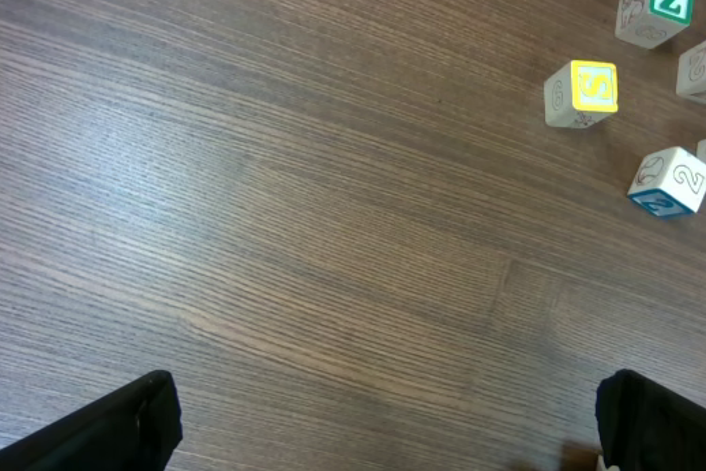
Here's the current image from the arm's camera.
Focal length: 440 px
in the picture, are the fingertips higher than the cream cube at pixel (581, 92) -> No.
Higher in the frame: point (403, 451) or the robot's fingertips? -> The robot's fingertips.
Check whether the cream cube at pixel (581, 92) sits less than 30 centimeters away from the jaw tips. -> Yes.
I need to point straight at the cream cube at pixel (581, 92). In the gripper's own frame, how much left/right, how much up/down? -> Right: 10.6 centimeters, up: 3.6 centimeters.
